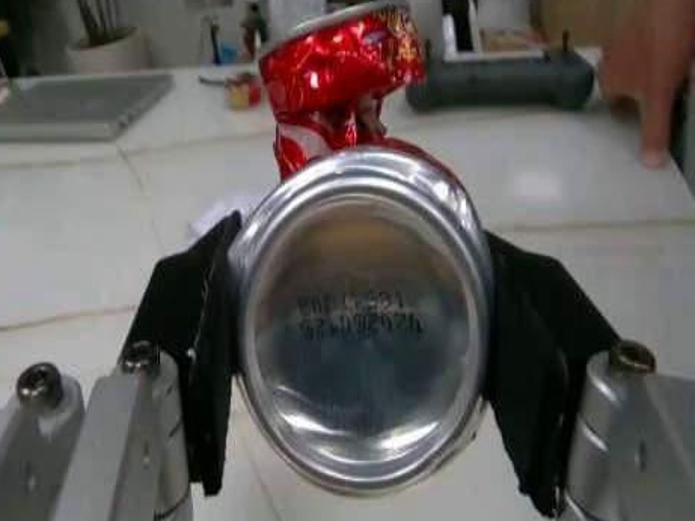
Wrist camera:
**Say the depth of the spot at (573,124). I need it in millimetres.**
573

**Find the depth of the spot at (162,402). I need it in millimetres.**
80

**is the camera less than 170 millimeters away from the spot at (64,339)**
No.

